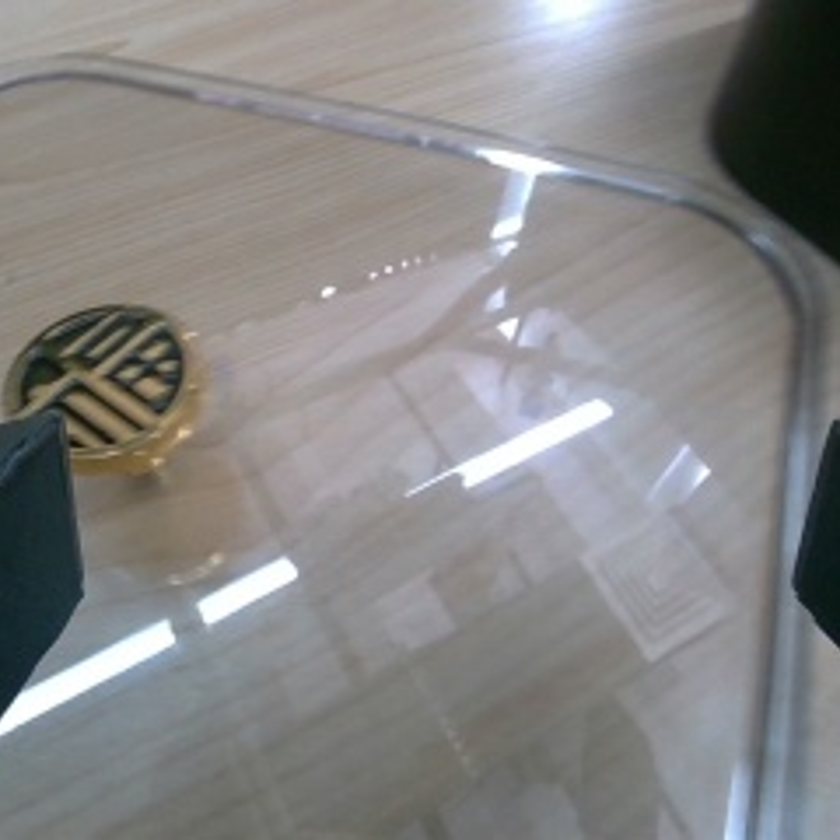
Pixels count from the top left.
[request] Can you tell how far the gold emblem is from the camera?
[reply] 12.9 centimetres.
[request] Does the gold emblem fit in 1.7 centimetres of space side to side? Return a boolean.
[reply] False
